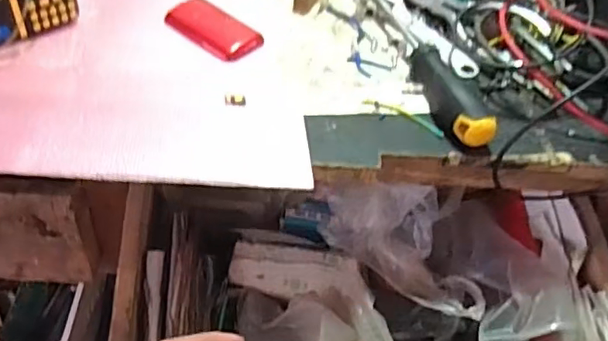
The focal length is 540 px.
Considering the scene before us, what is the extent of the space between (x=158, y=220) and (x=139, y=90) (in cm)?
15.2

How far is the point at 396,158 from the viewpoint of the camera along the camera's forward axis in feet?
1.297

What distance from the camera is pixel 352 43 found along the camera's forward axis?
18.64 inches

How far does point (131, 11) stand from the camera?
18.15 inches

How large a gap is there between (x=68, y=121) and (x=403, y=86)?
25.4cm

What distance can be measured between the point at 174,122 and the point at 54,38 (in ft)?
0.486

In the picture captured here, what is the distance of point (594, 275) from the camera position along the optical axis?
0.464 meters

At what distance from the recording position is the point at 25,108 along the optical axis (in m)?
0.355

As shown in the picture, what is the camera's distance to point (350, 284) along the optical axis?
441mm

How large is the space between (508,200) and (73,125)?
39.8 cm

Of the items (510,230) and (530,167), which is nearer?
(530,167)

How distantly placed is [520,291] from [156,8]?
1.244ft

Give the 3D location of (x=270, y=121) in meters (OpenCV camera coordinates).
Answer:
(-0.024, -0.034, 0.384)

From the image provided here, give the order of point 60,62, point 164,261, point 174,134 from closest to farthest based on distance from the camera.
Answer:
point 174,134, point 60,62, point 164,261

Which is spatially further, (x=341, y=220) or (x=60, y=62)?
(x=341, y=220)

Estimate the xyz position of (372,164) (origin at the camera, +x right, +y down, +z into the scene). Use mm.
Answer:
(46, -4, 383)

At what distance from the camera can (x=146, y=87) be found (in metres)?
0.393

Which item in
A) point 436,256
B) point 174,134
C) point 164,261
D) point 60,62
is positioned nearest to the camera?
point 174,134

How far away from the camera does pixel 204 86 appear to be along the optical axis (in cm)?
40.4

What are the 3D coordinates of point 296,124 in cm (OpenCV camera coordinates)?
(-0.6, -3.2, 38.5)

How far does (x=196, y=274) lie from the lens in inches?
17.65

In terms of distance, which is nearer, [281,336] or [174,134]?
[174,134]

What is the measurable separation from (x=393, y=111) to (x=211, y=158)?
15.0 cm
